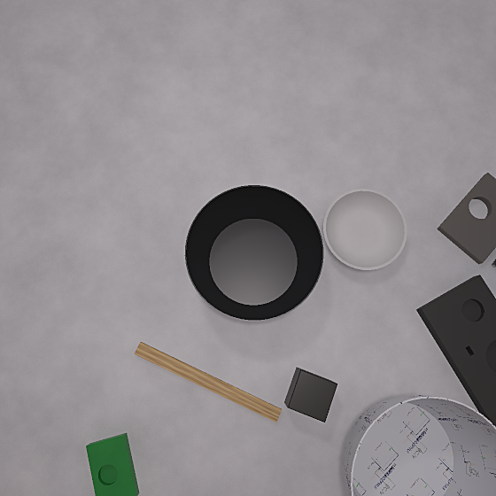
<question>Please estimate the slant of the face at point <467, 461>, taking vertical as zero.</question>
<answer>13°</answer>
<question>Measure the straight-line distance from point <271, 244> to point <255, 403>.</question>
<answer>0.18 meters</answer>
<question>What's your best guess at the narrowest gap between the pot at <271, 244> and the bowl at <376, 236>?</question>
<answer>0.02 meters</answer>
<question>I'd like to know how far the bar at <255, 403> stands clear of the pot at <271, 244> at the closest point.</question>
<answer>0.08 meters</answer>
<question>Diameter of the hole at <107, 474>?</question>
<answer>0.02 meters</answer>
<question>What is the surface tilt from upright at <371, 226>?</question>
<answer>90°</answer>
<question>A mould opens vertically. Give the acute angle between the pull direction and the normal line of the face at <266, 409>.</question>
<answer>1°</answer>
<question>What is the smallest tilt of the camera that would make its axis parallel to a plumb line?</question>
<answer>11°</answer>
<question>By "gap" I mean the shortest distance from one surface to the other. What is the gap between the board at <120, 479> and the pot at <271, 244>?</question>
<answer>0.17 meters</answer>
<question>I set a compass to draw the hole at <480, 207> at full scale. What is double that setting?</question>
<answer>0.03 meters</answer>
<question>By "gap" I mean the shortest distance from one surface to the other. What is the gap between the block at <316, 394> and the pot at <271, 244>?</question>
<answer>0.06 meters</answer>
